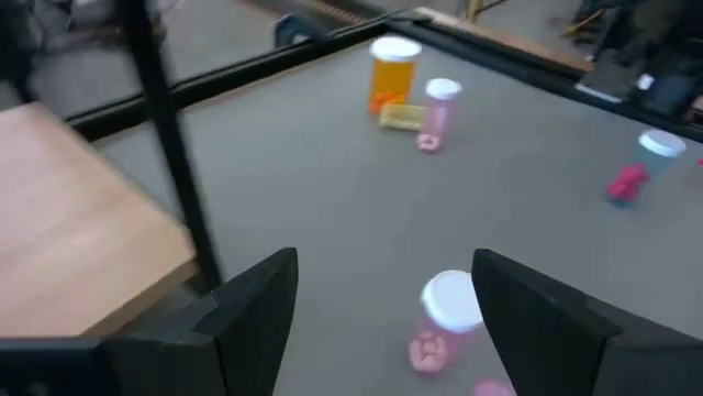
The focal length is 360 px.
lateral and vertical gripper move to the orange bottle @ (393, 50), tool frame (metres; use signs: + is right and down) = [+0.025, -0.075]
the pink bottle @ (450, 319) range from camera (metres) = 0.139
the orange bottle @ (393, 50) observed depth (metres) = 0.331
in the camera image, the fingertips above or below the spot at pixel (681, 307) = above
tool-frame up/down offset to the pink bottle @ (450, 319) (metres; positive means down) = +0.036
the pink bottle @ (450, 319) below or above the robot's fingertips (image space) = below
